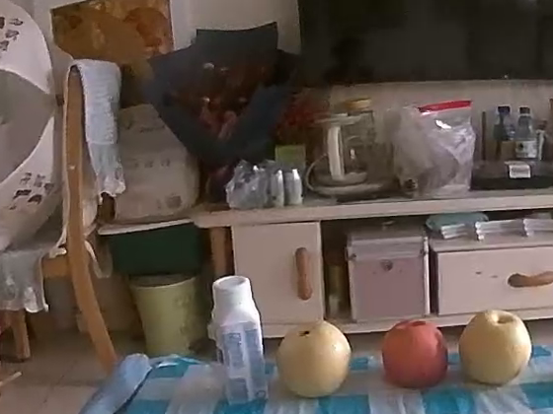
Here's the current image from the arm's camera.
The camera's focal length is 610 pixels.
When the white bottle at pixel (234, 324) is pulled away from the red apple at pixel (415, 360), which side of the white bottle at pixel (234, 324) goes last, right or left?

right

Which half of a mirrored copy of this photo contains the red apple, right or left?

left

